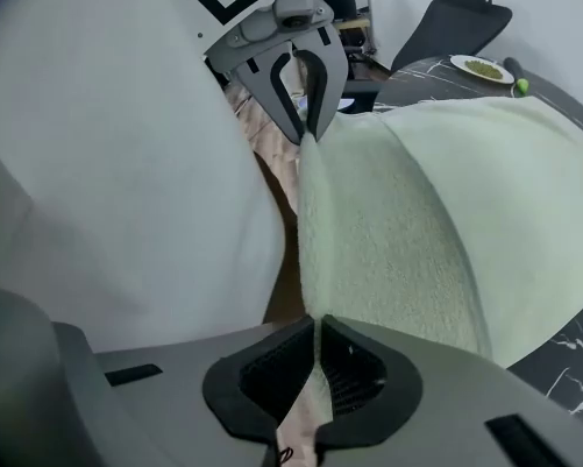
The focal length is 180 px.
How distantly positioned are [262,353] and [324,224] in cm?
9.9

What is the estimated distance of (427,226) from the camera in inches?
4.71

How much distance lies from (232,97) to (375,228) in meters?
3.699

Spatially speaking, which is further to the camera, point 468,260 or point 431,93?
point 431,93

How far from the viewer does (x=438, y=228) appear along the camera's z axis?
0.384 ft

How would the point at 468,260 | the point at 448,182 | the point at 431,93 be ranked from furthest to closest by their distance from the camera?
the point at 431,93, the point at 448,182, the point at 468,260

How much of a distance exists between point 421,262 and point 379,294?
43mm

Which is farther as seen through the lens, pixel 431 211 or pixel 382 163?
pixel 382 163

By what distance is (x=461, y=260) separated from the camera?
10.5 cm

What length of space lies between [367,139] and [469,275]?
0.532ft

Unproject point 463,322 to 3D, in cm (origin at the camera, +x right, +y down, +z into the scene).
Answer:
(13.1, 7.1, 9.0)

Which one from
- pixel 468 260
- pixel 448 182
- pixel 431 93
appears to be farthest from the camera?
pixel 431 93

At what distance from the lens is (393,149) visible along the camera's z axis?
0.481 feet

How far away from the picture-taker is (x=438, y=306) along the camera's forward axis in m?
0.100

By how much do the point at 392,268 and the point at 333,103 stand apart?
161mm

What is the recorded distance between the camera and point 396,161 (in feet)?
0.467

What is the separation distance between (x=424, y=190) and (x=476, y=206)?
0.061 meters

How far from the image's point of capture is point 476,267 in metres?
0.098

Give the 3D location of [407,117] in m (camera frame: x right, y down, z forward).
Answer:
(0.141, -0.148, 0.166)

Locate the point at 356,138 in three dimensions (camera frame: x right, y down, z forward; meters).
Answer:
(0.066, -0.101, 0.162)

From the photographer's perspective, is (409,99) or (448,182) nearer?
(448,182)

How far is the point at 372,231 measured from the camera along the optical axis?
0.130m

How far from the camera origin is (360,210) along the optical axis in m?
0.137
